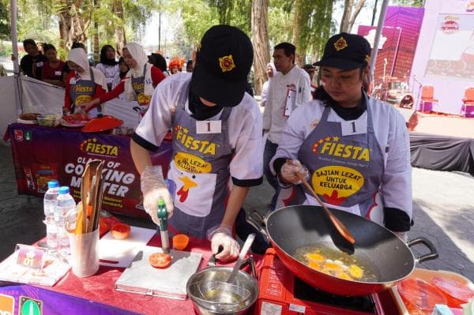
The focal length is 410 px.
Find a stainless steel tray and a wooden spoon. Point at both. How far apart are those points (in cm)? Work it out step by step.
Stainless steel tray: at (159, 276), depth ≈ 117.4 cm
Wooden spoon: at (329, 214), depth ≈ 120.7 cm
Gap in the image plane ≈ 52.8 cm
Depth gap = 120.7 − 117.4 = 3.3 cm
Straight-line distance = √(gap in the image plane² + depth gap²) = √(52.8² + 3.3²) = 52.9 cm
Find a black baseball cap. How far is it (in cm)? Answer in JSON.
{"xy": [223, 65], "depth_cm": 119.0}
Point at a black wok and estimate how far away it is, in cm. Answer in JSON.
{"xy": [326, 237], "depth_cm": 128.3}
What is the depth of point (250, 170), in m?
1.401
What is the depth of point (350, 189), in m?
1.430
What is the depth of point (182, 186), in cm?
151.8
